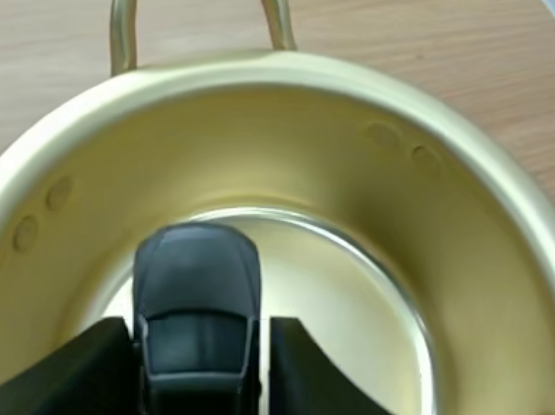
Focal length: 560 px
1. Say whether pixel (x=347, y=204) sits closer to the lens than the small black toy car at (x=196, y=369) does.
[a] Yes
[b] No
b
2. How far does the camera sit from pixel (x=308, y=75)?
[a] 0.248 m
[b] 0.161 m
b
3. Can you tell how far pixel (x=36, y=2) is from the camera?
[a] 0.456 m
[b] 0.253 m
b
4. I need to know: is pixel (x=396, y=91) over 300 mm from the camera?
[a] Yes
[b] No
b
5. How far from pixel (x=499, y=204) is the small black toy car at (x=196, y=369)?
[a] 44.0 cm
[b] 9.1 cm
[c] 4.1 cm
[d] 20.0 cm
b
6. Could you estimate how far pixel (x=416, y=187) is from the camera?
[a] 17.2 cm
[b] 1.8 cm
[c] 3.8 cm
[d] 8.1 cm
a
